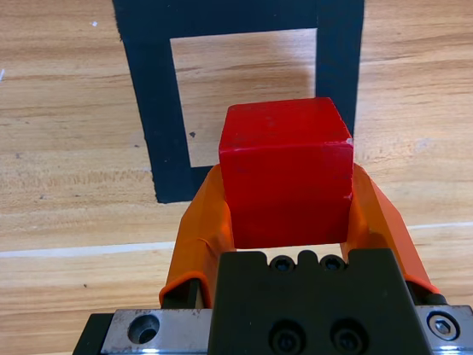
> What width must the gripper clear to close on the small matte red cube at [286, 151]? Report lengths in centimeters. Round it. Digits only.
4
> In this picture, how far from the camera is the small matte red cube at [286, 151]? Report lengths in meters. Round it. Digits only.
0.10
